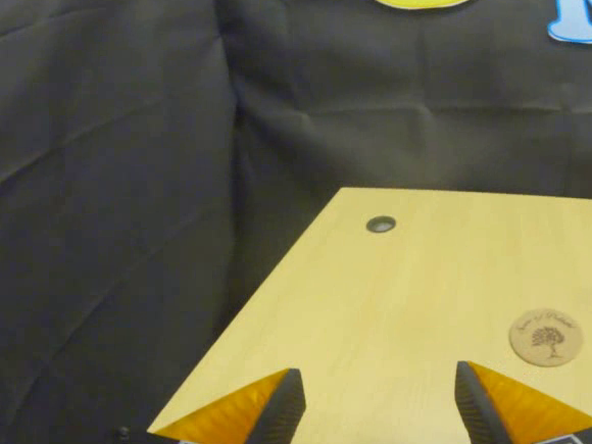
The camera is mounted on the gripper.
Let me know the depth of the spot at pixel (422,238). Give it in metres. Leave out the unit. 0.573
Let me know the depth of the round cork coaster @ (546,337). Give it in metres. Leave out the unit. 0.303
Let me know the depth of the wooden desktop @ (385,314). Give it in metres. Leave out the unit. 0.438
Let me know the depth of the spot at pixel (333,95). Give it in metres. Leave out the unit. 0.704
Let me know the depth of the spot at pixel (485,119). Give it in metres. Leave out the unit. 0.573
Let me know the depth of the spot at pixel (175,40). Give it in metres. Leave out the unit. 0.665
